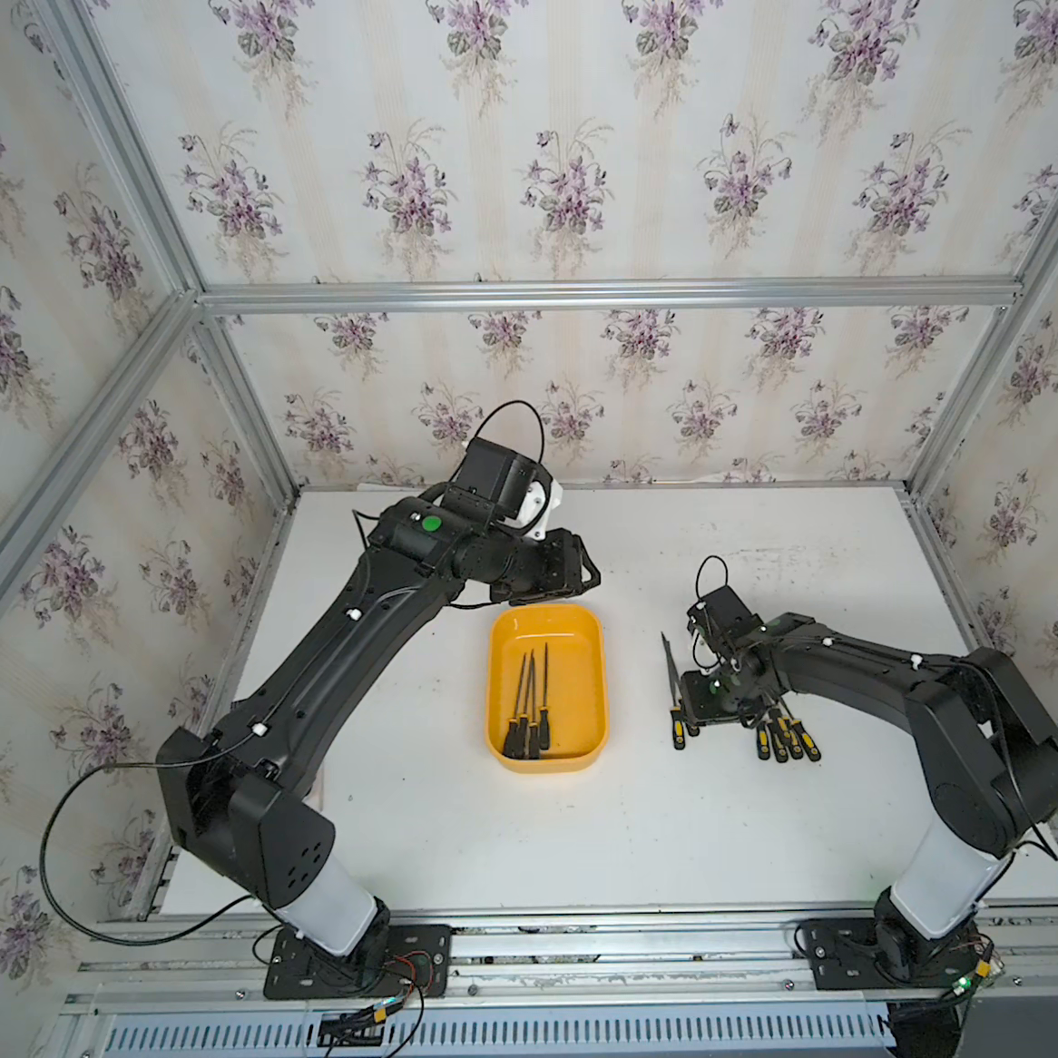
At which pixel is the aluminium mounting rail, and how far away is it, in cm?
(710, 957), 76.4 cm
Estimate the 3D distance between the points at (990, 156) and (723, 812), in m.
0.91
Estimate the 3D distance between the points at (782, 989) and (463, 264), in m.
1.01
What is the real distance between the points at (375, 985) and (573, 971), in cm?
21.7
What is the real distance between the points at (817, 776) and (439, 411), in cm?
82.5
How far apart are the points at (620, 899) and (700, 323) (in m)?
0.82
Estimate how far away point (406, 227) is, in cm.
91.5
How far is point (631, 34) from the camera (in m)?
0.76
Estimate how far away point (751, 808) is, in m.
0.86
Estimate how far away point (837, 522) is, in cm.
119.1
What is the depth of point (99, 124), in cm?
77.4
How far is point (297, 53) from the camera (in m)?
0.76
